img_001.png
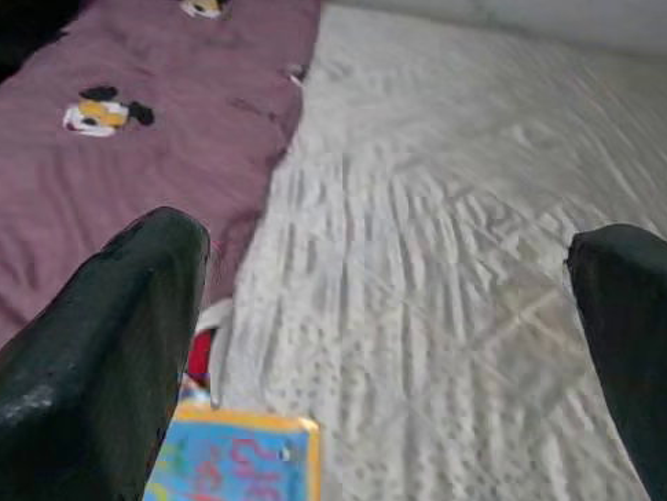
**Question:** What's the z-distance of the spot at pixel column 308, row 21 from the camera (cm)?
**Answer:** 117.0 cm

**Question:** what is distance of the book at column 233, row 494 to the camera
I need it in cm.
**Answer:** 44.9 cm

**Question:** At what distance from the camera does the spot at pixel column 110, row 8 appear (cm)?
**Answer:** 103.7 cm

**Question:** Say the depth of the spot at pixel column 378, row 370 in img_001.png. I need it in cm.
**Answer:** 56.6 cm

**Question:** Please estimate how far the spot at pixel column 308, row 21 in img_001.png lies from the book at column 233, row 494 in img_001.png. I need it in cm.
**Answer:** 99.2 cm

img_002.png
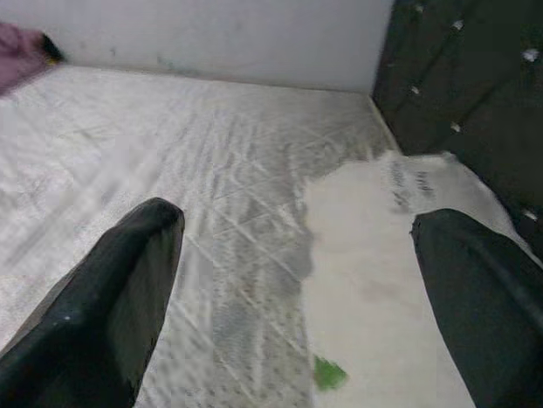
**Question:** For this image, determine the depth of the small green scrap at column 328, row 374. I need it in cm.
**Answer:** 39.4 cm

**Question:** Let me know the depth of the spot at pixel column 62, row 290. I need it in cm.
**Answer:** 6.1 cm

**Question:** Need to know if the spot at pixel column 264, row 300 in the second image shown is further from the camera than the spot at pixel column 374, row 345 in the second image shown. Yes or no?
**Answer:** yes

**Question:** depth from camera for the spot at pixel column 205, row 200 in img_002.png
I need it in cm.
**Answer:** 77.4 cm

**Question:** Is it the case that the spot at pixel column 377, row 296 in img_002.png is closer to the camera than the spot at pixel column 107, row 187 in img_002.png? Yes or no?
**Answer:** yes

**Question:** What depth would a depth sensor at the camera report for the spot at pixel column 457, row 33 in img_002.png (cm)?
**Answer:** 77.3 cm

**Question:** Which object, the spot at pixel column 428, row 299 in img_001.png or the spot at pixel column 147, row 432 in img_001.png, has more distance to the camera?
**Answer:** the spot at pixel column 428, row 299 in img_001.png

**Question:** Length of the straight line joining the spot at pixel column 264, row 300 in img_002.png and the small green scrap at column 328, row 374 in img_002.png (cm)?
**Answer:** 20.1 cm

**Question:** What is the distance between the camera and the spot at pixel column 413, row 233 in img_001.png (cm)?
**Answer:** 73.4 cm

